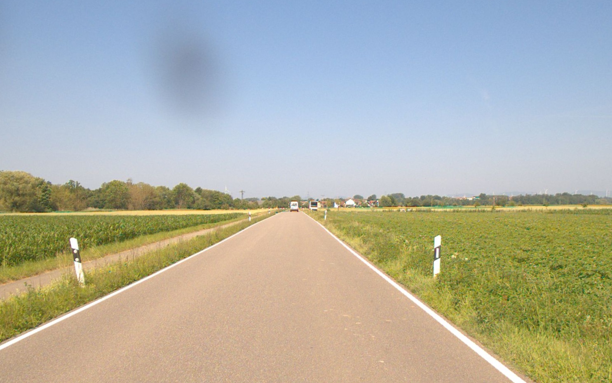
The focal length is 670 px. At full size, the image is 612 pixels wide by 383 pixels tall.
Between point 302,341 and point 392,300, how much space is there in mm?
4056

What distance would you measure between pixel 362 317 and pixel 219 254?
1403 centimetres

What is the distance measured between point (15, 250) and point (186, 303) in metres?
12.4

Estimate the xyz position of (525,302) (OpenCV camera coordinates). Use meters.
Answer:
(2.72, 1.31, 8.21)

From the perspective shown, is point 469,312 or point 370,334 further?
point 469,312

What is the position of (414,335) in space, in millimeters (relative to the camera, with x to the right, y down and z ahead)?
(1322, 1662, 8033)

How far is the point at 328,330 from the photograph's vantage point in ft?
27.0

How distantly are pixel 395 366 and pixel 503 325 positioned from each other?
2.13 m

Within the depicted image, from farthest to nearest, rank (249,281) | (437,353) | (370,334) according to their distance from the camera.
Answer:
(249,281)
(370,334)
(437,353)

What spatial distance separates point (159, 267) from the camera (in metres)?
17.8

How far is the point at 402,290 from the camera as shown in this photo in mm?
12409

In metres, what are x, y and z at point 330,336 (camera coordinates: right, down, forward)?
(0.29, 1.65, 7.89)

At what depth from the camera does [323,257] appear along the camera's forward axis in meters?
20.2

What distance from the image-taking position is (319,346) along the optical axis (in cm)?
734

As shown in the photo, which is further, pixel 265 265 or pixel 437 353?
pixel 265 265

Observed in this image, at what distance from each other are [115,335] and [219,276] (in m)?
6.80

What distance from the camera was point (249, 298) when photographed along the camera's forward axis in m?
11.2

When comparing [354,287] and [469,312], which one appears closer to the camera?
[469,312]

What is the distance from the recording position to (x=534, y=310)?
7.83 meters

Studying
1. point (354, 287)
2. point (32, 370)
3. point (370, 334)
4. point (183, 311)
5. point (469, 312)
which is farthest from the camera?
point (354, 287)

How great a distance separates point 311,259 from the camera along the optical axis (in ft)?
63.0

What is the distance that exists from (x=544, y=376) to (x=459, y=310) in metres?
3.56

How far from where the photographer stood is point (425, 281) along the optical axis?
12.6 m
